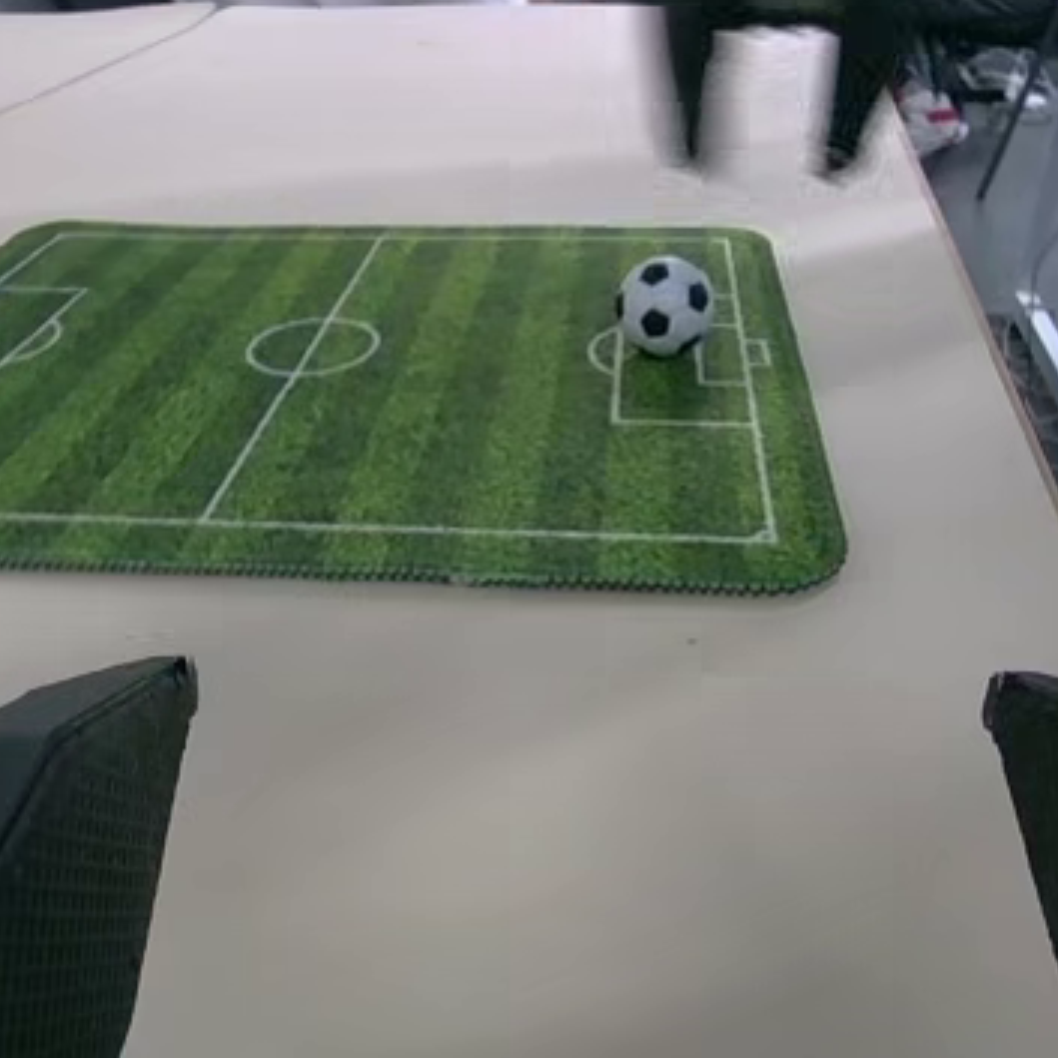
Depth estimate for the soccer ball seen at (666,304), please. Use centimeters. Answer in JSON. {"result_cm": 26.1}
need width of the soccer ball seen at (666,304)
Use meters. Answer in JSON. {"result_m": 0.021}
